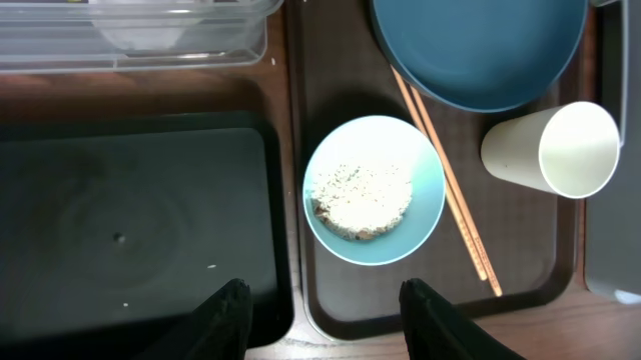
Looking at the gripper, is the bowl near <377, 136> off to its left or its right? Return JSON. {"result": "right"}
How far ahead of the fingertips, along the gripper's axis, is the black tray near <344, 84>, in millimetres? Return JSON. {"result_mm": 231}
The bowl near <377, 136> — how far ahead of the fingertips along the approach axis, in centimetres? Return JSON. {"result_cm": 19.3}
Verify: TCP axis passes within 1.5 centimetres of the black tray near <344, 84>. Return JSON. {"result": false}
